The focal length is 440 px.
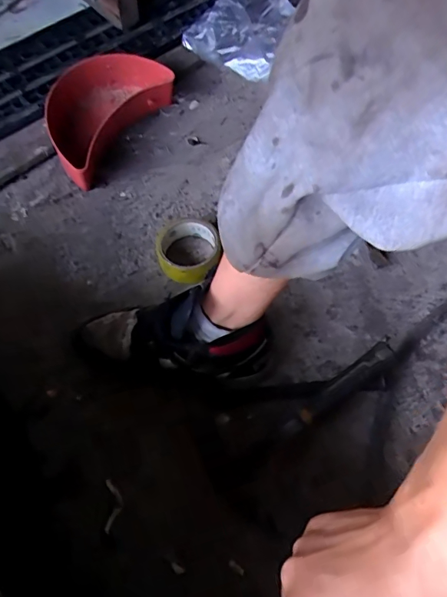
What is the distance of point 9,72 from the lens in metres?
0.787

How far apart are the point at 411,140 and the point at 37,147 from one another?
25.40 inches

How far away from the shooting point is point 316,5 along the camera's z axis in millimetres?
283

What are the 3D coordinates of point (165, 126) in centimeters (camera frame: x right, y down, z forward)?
(-10.6, -31.5, 81.1)

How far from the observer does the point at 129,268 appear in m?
0.696

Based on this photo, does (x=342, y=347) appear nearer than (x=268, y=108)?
No

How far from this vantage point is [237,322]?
51.3 centimetres

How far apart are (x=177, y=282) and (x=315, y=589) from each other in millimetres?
494

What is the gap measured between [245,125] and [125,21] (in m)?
0.281

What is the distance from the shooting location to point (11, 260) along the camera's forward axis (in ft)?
2.273

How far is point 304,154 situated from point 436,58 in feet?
0.316

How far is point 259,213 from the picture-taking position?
36.4 centimetres

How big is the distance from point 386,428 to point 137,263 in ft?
1.429

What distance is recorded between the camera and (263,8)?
2.781 ft

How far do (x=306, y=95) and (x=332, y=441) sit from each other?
43.7 cm

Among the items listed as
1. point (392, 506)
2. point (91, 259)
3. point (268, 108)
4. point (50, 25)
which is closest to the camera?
point (392, 506)

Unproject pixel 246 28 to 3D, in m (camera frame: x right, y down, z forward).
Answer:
(0.042, -0.498, 0.817)

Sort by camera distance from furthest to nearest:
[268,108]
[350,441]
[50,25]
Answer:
[50,25] → [350,441] → [268,108]

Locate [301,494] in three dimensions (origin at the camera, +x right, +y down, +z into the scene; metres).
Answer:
(0.096, 0.241, 0.545)

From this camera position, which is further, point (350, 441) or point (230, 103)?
point (230, 103)

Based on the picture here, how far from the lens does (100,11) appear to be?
0.805m

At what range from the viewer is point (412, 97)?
11.00 inches

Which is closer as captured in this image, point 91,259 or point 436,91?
point 436,91
